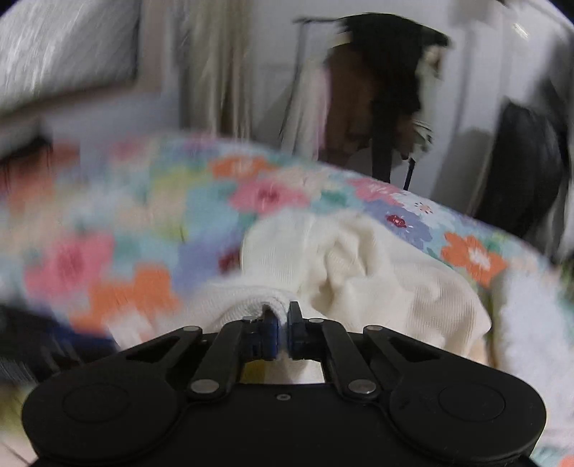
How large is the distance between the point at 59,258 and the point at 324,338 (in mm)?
415

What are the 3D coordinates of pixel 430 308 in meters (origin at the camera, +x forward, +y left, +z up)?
(0.227, -0.146, -0.055)

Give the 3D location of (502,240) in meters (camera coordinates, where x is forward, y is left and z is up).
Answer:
(0.492, -0.546, 0.026)

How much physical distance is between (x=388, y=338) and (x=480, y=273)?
42.4 cm

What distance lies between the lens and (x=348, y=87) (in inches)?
31.66

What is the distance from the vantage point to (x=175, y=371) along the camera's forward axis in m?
0.07

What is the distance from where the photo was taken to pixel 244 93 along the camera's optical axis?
48.68 inches

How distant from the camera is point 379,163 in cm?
88.7

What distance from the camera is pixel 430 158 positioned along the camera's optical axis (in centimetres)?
103.4

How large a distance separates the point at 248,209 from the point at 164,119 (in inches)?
45.94

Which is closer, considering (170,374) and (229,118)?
(170,374)

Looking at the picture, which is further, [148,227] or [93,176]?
[93,176]

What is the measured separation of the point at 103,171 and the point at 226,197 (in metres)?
0.41

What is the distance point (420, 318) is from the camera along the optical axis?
222mm

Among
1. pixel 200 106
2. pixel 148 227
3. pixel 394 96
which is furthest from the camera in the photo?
pixel 200 106

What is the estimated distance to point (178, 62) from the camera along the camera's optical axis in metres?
1.12

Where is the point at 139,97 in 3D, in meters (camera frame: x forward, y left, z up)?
(1.048, 0.703, 0.770)

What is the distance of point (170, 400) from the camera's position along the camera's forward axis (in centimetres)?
5.0

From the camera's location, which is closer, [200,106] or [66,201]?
[66,201]

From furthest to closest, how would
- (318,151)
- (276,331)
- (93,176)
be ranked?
1. (318,151)
2. (93,176)
3. (276,331)

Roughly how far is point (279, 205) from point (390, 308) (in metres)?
0.31

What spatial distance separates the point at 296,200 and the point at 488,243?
445 mm

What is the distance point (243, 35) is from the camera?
3.382ft
